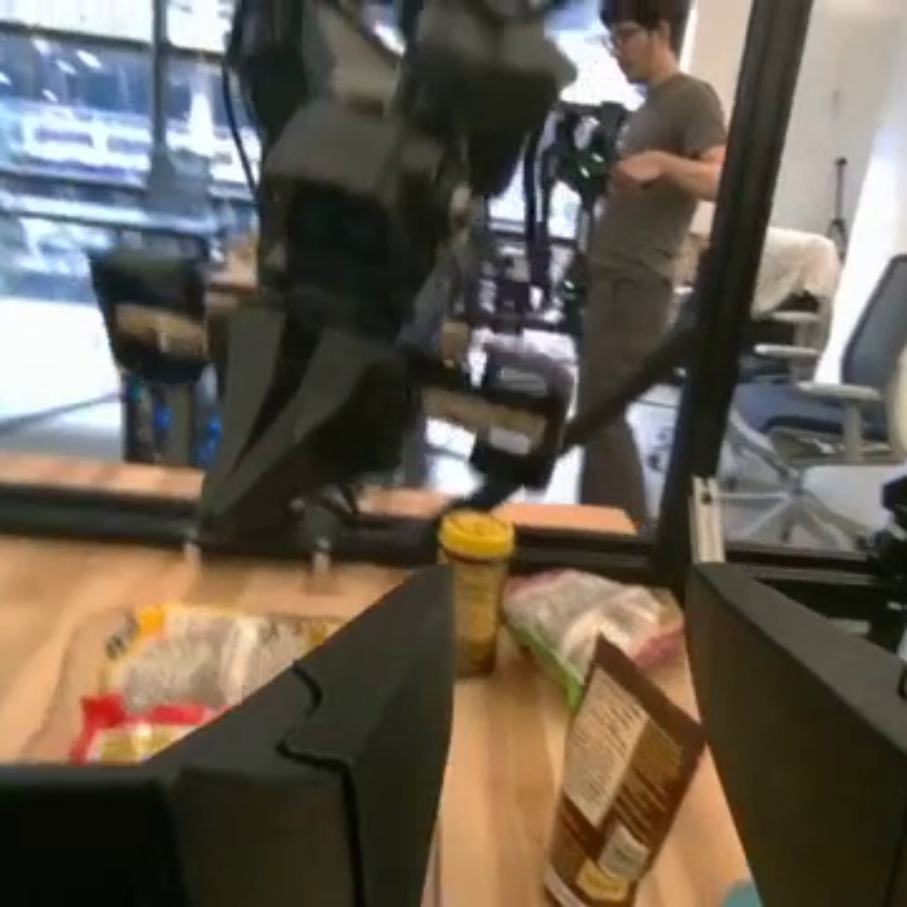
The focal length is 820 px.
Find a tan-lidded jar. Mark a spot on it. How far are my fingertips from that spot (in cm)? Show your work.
Where the fingertips would meet: pixel (584, 604), depth ~ 11.0 cm
Tan-lidded jar: pixel (472, 537), depth ~ 53.8 cm
Ahead = object depth - fingertip depth = 53.8 - 11.0 = 42.8 cm
Right of the fingertips ~ -3.4 cm
Down from the fingertips ~ 3.1 cm
Total distance = sqrt(ahead**2 + right**2 + down**2) = sqrt(42.8**2 + (-3.4)**2 + 3.1**2) = 43.0 cm
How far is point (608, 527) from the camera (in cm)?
85.3
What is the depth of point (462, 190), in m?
0.296
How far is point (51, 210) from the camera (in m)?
4.163
